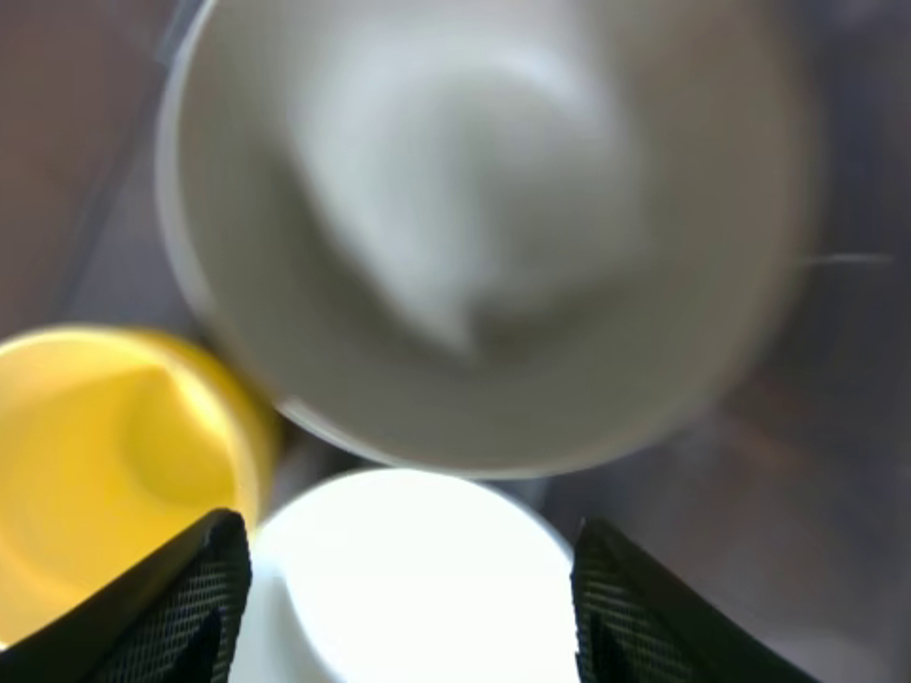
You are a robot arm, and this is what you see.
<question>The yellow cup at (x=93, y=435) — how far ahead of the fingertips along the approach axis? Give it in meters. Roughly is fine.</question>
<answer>About 0.11 m.</answer>
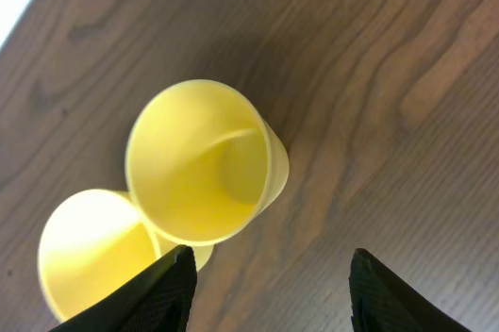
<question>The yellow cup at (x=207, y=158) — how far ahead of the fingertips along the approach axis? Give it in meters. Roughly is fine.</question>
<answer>About 0.12 m.</answer>
